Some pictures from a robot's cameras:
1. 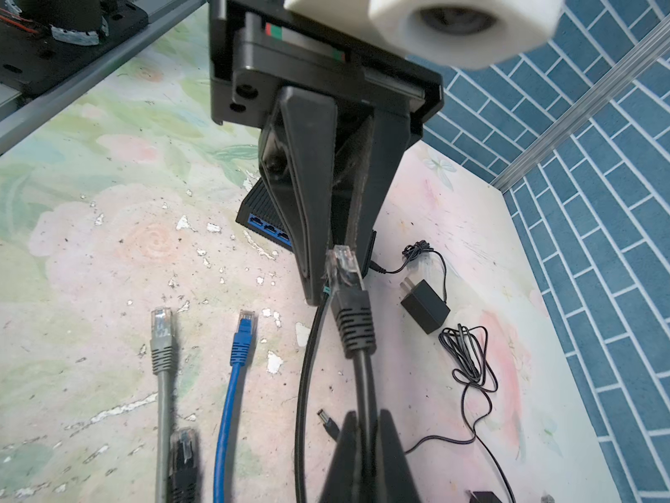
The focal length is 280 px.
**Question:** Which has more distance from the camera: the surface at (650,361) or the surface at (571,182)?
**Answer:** The surface at (571,182)

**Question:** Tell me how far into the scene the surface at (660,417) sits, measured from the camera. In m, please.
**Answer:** 0.331 metres

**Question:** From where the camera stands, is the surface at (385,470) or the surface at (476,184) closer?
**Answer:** The surface at (385,470)

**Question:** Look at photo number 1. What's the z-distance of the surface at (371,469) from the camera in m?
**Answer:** 0.074 metres

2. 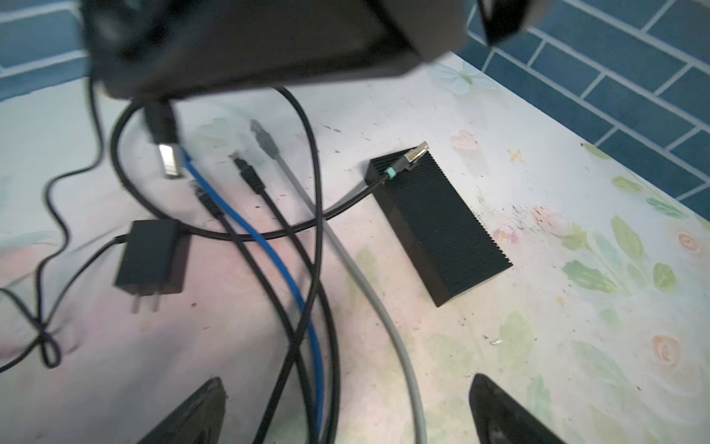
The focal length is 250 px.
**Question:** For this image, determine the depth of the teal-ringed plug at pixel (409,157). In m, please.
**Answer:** 0.225 metres

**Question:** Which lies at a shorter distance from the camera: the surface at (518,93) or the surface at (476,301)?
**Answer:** The surface at (476,301)

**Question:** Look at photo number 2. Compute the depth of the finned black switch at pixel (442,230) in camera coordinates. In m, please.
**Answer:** 0.218 metres

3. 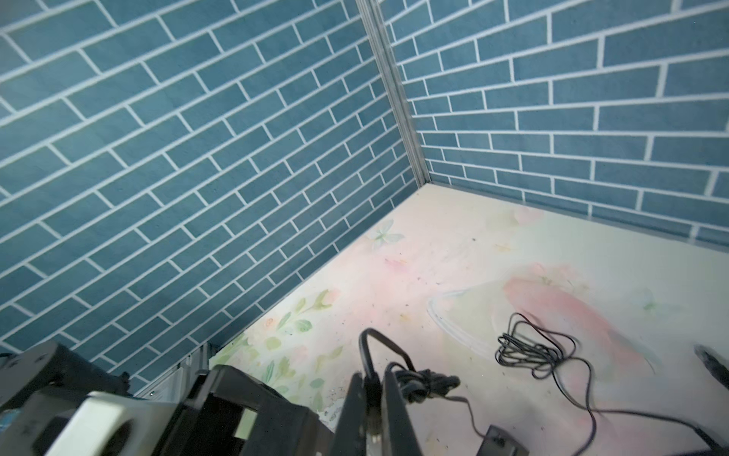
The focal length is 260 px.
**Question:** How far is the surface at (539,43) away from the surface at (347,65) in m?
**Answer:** 0.402 metres

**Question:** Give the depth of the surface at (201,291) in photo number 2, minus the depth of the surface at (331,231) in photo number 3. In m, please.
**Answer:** -0.528 metres

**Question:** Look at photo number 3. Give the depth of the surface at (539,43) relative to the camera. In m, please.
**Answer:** 0.383 metres

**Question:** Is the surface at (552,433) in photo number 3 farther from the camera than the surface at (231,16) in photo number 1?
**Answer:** Yes

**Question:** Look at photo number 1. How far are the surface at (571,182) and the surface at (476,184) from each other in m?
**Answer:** 0.193 metres

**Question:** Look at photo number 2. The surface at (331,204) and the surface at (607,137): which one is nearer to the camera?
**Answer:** The surface at (331,204)

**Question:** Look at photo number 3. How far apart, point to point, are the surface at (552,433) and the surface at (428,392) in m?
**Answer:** 0.237 metres

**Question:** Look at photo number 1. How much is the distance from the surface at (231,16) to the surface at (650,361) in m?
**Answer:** 0.601 metres

